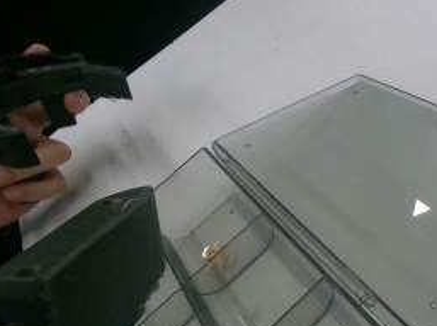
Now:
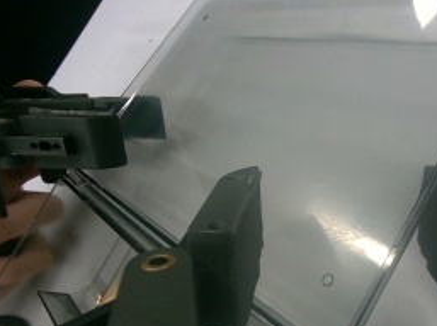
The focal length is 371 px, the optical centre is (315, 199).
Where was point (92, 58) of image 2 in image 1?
[214, 43]
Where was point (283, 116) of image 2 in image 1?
[393, 161]
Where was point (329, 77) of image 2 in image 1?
out of view
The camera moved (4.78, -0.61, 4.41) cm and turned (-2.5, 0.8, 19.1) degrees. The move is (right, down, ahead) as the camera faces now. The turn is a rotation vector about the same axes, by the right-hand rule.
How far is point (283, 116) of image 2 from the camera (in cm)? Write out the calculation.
Match in image 1: (393, 161)
Lens distortion: small
With the camera's turn undone = (393, 161) rotated by (2.5, -0.8, -19.1) degrees = (369, 122)
Parallax in x = 369 - 283 = 86 px
Pixels from centre = 369 - 315 = 54 px
Depth = (focal length * move right - pixels from centre * move ahead) / parallax = (371 * 4.78 - 54 * 4.41) / 86 = (1773.38 - 238.14) / 86 = 1535.24 / 86 = 17.9 cm
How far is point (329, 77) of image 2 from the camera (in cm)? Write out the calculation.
Match in image 1: out of view, so can't triangulate
Estimated depth: about 17.3 cm
